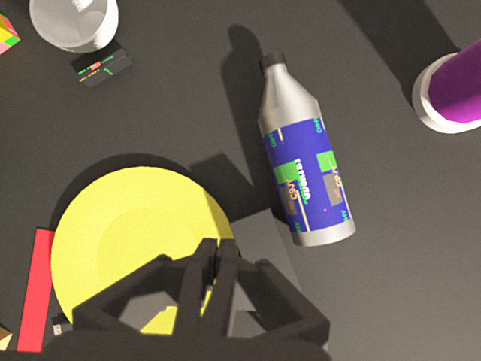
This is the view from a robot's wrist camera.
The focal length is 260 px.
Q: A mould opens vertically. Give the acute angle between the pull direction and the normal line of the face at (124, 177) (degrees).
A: about 14°
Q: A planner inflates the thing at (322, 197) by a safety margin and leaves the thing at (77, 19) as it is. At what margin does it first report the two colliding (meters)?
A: about 0.178 metres
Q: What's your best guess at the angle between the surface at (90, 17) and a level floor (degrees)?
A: about 0°
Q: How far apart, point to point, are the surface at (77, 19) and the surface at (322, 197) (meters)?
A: about 0.385 metres
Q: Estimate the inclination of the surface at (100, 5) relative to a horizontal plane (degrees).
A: about 44°
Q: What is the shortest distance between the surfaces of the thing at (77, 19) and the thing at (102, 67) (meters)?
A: about 0.012 metres
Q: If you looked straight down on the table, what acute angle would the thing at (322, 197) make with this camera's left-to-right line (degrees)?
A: about 74°
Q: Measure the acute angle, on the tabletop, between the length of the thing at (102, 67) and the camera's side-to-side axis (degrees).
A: about 28°
